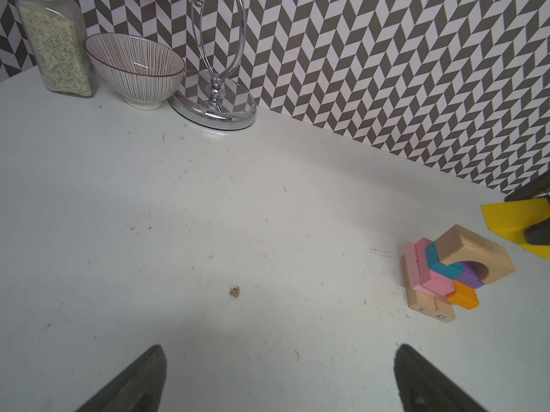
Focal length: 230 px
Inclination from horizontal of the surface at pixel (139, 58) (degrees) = 72
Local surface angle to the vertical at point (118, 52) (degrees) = 14
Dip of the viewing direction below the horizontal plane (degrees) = 42
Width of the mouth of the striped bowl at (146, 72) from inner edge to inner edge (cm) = 10.6
